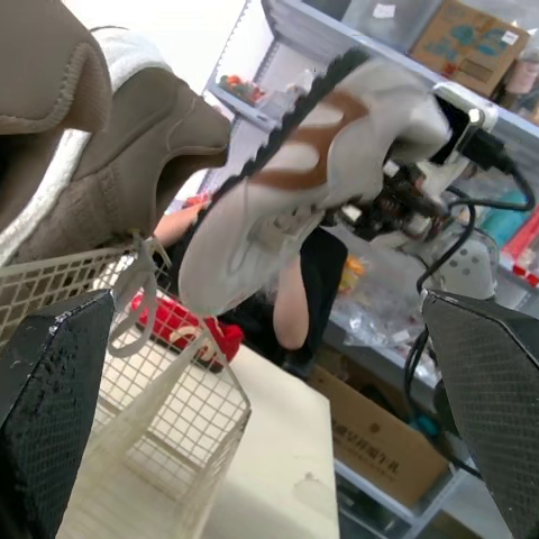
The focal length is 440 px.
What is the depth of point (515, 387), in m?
0.069
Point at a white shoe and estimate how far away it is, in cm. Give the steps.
Pixel: (366, 112)
Edge pixels: (180, 265), (419, 79)
Span in pixels = sqrt((419 - 180)**2 + (265 - 79)**2) = 303 px
Actual span ~ 15.5 cm
Depth = focal length * actual span / span in pixels = 440 * 15.5 / 303 = 22.5 cm
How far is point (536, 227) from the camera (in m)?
1.393
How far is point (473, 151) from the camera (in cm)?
28.4
